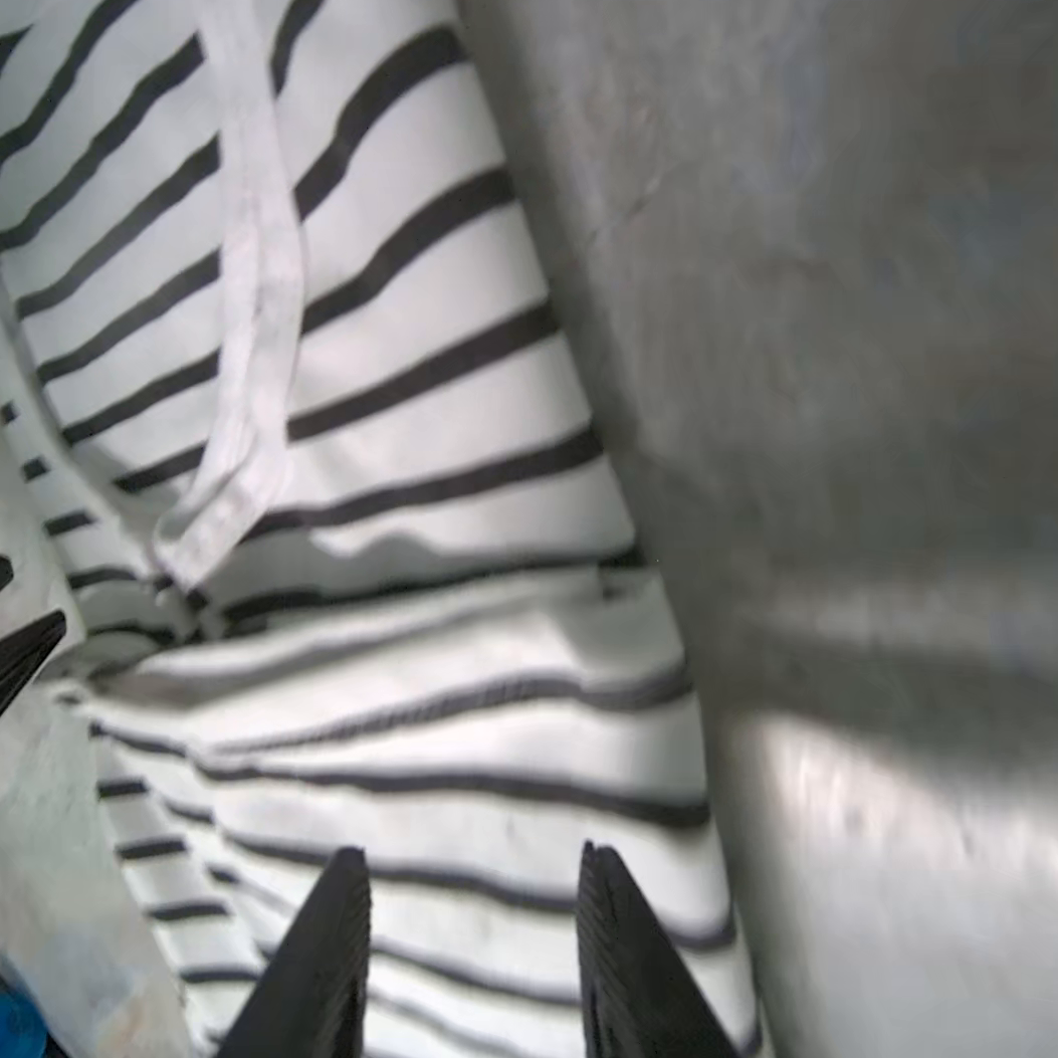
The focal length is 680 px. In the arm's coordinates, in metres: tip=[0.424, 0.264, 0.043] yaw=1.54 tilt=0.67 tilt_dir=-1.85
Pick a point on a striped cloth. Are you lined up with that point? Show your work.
Striped cloth: at (184, 120)
Where the gripper would land if it went straight down: (558, 767)
Gap right in the image ≈ -0.095 m
Gap up in the image ≈ 0.103 m
Image right, in the arm's axes = (cos(yaw), sin(yaw)) = (cos(1.54), sin(1.54)) = (0.031, 1.000)
Image up, in the arm's axes = (-sin(yaw), cos(yaw)) = (-1.000, 0.031)
Move = gap right × image right + gap up × image up = -0.095 × (0.031, 1.000) + 0.103 × (-1.000, 0.031) = (-0.106, -0.092) m
Target = tip + move = (0.424, 0.264) + (-0.106, -0.092) = (0.318, 0.172) m
Length of the move = √((-0.106)² + (-0.092)²) = 0.140 m
Lined up (within 0.02 m)? 0.140 ≥ 0.02, so no
